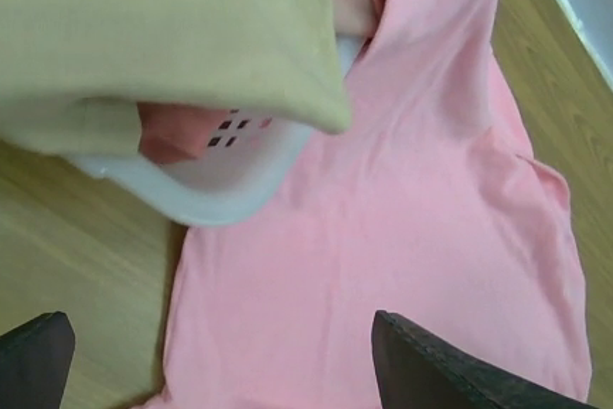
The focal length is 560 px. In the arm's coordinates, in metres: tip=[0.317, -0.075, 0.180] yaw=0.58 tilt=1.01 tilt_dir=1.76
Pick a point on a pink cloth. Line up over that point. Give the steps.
Pink cloth: pixel (426, 217)
Spot straight below the gripper: (69, 300)
Error right in the image: about 0.269 m
Error up in the image: about 0.055 m
Image right, in the arm's axes = (cos(yaw), sin(yaw)) = (cos(0.58), sin(0.58)) = (0.836, 0.548)
Image up, in the arm's axes = (-sin(yaw), cos(yaw)) = (-0.548, 0.836)
Move = error right * image right + error up * image up = 0.269 * (0.836, 0.548) + 0.055 * (-0.548, 0.836) = (0.195, 0.193) m
Target = tip + move = (0.317, -0.075) + (0.195, 0.193) = (0.512, 0.118) m
Distance to move = sqrt(0.195^2 + 0.193^2) = 0.274 m
Lined up before moving (within 0.02 m)? 0.274 >= 0.02, so no
